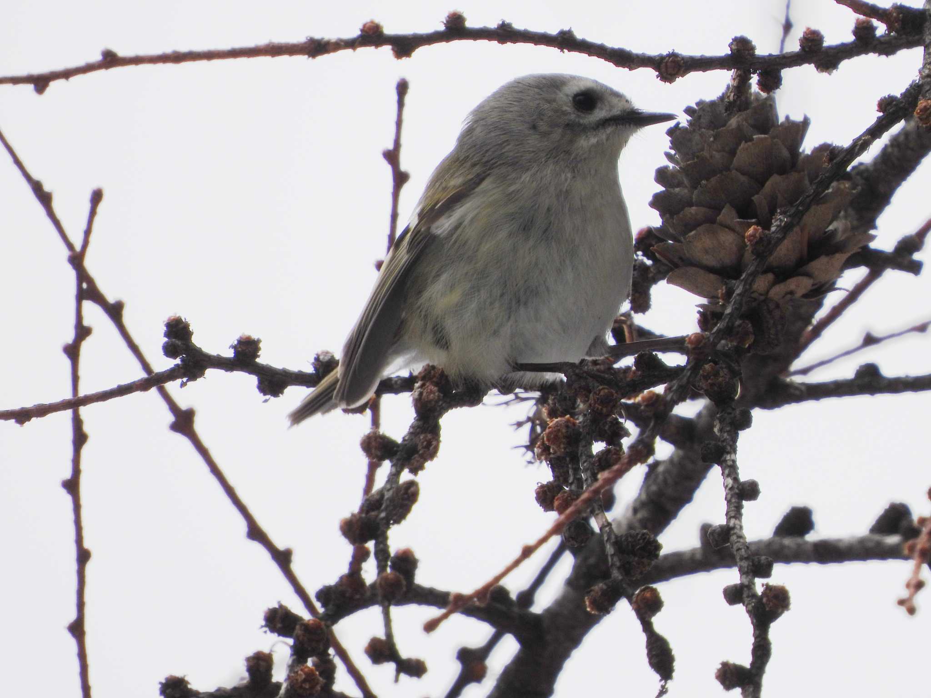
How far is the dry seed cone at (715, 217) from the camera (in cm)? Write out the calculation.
Edges: (667, 132), (840, 271)
Actual size: about 3.0 cm
Apparent size = sqrt((840 - 667)^2 + (271 - 132)^2) = 222 px
Focal length: about 17520 px
Depth = focal length * actual size / apparent size = 17520 * 3.0 / 222 = 236.8 cm
